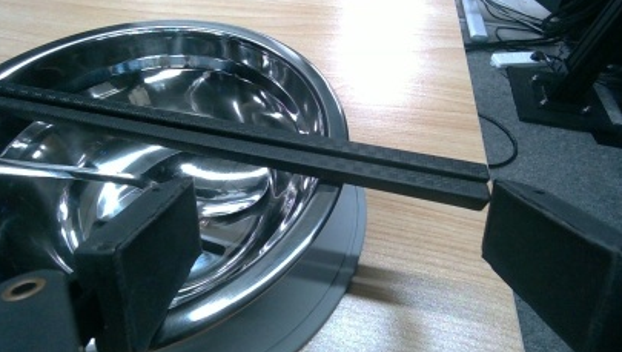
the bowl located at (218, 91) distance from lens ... 6.0 inches
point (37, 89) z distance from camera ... 4.6 inches
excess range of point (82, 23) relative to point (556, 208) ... 6.5 inches
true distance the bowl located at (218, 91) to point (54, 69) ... 2.5 inches
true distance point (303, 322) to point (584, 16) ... 67.5 inches
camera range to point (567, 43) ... 54.7 inches
